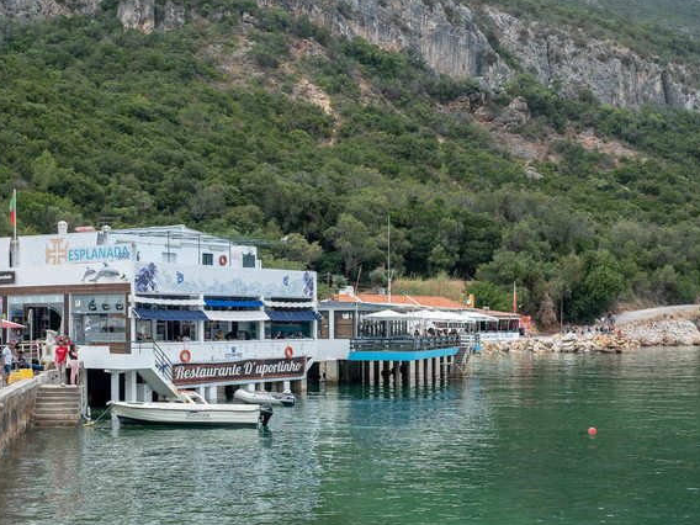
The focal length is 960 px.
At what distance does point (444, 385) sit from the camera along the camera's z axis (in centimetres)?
5842

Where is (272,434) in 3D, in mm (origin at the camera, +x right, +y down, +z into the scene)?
(-2910, 6507, 36610)

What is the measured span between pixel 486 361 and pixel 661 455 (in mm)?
47622

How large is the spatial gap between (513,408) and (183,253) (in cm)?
1775

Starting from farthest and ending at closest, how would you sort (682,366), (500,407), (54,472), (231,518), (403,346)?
(682,366) > (403,346) > (500,407) > (54,472) > (231,518)

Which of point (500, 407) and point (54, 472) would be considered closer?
point (54, 472)

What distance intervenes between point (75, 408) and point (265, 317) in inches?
481

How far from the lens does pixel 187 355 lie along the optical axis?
140 feet

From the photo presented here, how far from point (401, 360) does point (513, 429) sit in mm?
18514

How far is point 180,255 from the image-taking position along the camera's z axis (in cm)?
4762

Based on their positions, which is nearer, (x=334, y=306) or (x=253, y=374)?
(x=253, y=374)

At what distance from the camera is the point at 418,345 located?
57.0 m

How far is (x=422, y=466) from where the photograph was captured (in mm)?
30216

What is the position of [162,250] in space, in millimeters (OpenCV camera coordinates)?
(-8988, -562, 46223)

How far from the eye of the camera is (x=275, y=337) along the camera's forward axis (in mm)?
51939

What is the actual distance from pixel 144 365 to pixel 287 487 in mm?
14686

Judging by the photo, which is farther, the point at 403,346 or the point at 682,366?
the point at 682,366

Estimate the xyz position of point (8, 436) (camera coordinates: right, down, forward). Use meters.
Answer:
(-10.94, 5.58, 31.20)

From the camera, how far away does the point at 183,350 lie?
4234cm

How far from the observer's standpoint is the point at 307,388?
5352cm

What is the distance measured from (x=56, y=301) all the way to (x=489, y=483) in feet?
74.8

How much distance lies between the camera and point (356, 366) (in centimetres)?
5620

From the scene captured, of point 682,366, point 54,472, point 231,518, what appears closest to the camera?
point 231,518
